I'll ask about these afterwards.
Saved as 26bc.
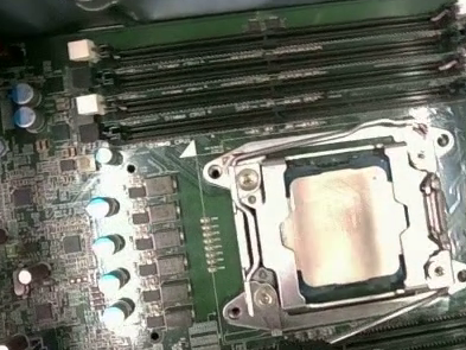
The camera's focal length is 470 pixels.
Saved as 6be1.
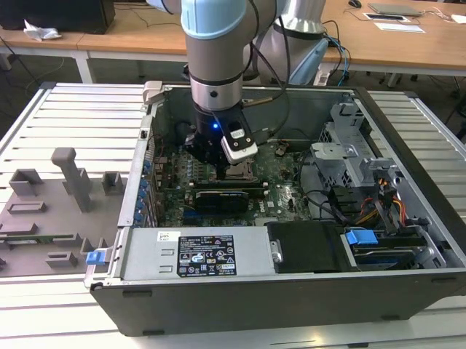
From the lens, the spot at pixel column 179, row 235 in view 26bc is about 18.2 cm away.
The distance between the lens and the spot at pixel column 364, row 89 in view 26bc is 18.9 cm.
